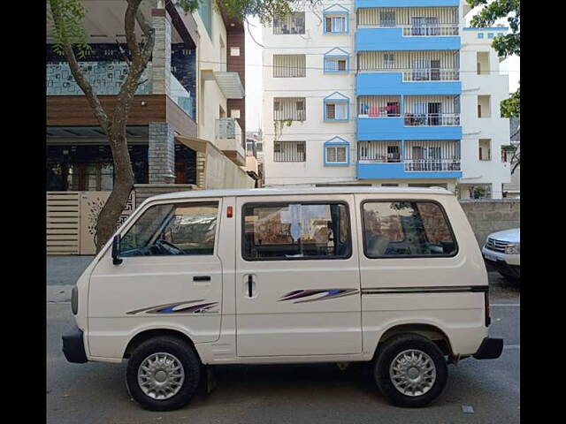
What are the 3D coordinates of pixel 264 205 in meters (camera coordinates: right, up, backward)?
(-0.17, 0.06, -4.81)

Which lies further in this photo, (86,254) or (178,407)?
(86,254)

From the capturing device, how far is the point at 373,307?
4652 millimetres

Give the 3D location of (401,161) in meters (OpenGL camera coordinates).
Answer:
(8.30, 3.58, -36.47)

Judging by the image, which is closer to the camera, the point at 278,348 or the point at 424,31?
the point at 278,348

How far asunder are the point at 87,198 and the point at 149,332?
11071 mm

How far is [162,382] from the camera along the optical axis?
4.62 m

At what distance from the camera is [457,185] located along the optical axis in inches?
1522

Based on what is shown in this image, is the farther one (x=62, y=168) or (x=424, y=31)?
(x=424, y=31)

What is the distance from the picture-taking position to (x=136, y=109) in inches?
590

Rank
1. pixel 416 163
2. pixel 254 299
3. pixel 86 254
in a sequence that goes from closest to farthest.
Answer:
pixel 254 299 → pixel 86 254 → pixel 416 163

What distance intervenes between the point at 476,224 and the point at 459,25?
95.1 feet

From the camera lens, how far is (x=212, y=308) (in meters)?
4.60

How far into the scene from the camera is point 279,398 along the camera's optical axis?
4.90m

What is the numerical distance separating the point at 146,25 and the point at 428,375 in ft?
27.7

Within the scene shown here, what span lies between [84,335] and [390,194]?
3.07 m

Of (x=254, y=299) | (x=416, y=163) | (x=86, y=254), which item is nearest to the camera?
(x=254, y=299)

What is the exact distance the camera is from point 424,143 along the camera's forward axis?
37.0m

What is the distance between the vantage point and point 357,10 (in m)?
37.7

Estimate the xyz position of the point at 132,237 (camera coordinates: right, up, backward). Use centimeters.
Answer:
(-140, -23, -480)

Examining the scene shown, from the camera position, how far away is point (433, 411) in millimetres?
4605

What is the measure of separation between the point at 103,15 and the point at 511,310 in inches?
566

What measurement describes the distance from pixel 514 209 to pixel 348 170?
24178 millimetres
